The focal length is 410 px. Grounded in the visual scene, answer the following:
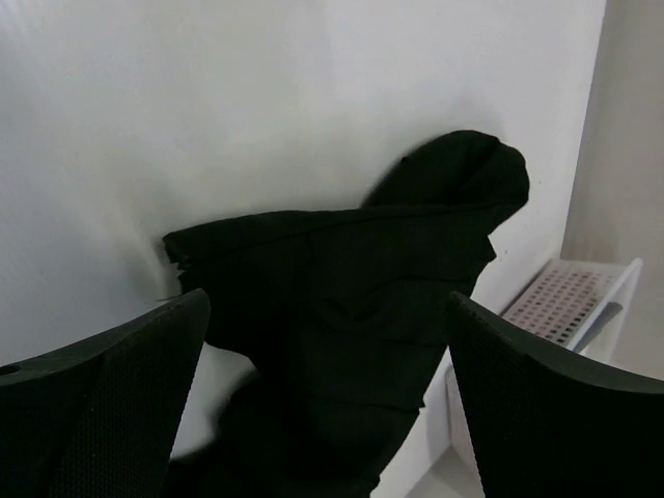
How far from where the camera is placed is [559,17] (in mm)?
387

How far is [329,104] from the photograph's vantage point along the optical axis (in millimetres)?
247

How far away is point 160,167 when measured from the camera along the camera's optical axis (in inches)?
7.69

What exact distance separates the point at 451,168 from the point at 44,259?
252mm

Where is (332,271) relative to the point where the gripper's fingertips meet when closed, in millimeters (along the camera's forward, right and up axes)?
(68, 1, 6)

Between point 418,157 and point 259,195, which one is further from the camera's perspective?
point 418,157

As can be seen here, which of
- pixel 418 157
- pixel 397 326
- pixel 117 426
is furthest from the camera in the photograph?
pixel 418 157

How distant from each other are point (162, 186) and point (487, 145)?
229 millimetres

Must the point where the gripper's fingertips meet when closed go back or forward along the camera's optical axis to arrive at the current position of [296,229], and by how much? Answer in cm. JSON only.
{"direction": "forward", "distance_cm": 6.0}

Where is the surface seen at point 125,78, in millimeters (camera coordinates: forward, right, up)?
(173, -93, 72)

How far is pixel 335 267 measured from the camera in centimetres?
21.7

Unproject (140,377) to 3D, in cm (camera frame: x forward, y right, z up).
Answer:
(10.0, -5.0, -3.2)

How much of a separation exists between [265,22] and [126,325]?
166 millimetres

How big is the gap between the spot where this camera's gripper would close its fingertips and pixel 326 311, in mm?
100

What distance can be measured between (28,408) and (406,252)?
197mm

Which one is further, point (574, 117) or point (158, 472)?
point (574, 117)

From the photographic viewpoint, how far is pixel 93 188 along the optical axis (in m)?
0.180

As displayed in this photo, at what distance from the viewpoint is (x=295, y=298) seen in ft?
0.694

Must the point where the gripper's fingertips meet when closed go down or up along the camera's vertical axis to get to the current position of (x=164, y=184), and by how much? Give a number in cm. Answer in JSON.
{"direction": "up", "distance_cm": 5.0}

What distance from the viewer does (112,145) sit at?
7.03 inches

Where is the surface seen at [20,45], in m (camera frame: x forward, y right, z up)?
(0.148, -0.118, 0.074)

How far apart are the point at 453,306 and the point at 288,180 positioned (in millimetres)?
144

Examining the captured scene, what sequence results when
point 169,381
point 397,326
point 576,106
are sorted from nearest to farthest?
1. point 169,381
2. point 397,326
3. point 576,106

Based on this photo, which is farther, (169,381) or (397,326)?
(397,326)

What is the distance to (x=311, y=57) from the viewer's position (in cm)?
22.8

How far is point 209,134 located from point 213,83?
2.5 centimetres

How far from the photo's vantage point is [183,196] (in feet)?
0.683
